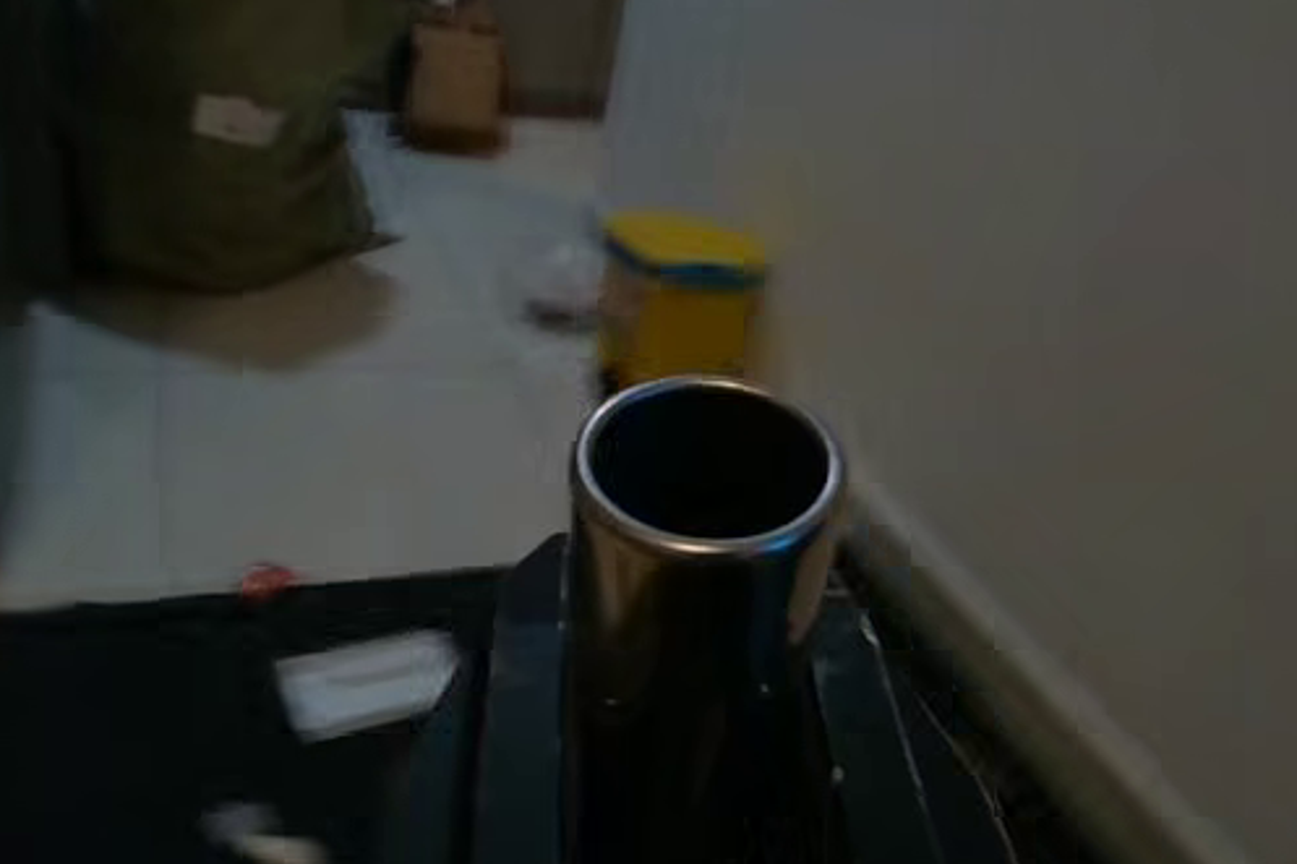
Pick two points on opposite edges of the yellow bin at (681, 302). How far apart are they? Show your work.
Real size ≈ 21.8 cm
Opposite edges: (598, 302), (763, 302)
Size in the image = 763 − 598 = 165 px
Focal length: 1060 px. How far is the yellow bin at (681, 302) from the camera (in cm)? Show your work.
Depth = focal length × real size ÷ size in the image = 1060 × 21.8 ÷ 165 = 140.0 cm
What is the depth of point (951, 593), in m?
1.091
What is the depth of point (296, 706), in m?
0.897
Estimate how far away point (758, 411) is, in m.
0.078
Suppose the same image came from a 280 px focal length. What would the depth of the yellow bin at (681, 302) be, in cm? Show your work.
Depth = focal length × real size ÷ size in the image = 280 × 21.8 ÷ 165 = 37.0 cm
